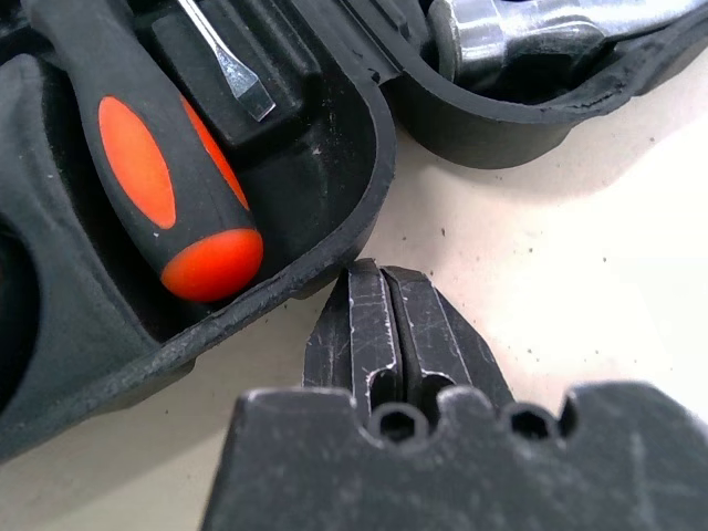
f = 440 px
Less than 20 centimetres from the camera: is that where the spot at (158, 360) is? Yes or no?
yes
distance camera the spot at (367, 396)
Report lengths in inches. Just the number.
2.4
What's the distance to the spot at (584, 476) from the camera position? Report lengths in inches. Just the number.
1.8
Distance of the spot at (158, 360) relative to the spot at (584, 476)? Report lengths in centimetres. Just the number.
6.0
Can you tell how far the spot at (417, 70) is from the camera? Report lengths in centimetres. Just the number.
10.1
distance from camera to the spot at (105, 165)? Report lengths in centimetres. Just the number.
8.4
